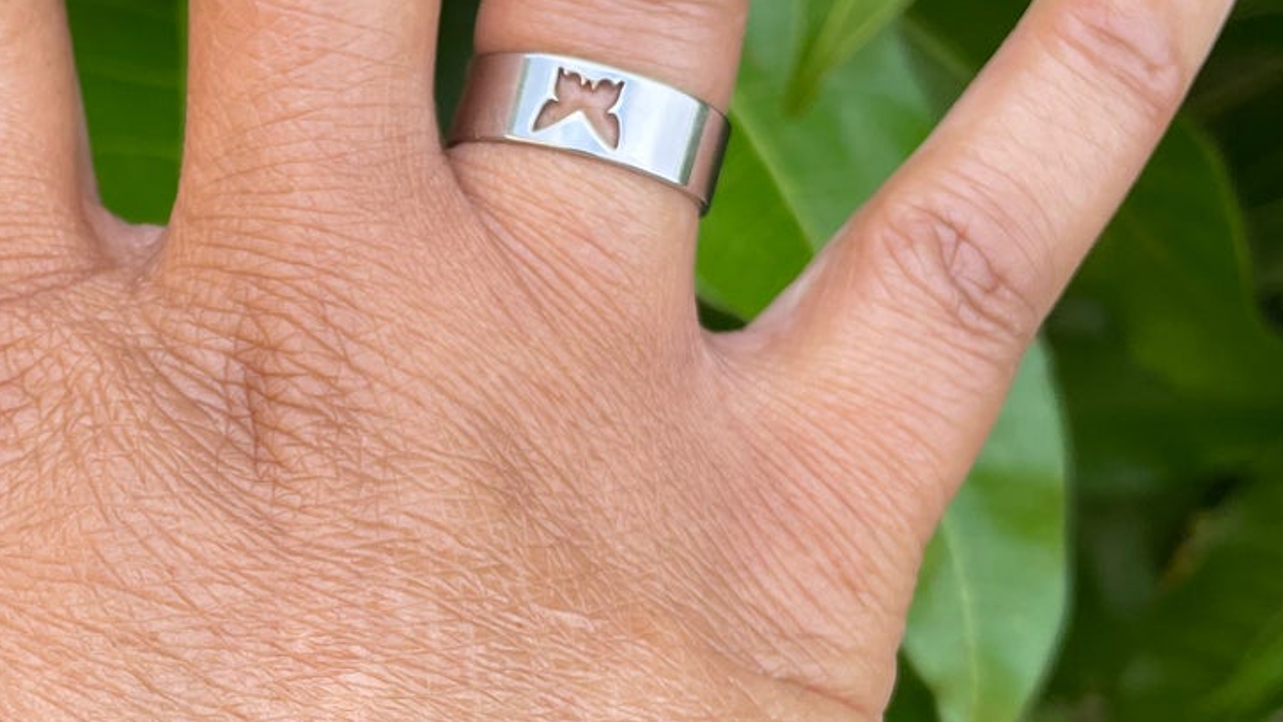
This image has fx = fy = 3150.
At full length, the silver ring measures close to 2.0 centimetres.
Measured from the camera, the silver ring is 23.8 centimetres away.
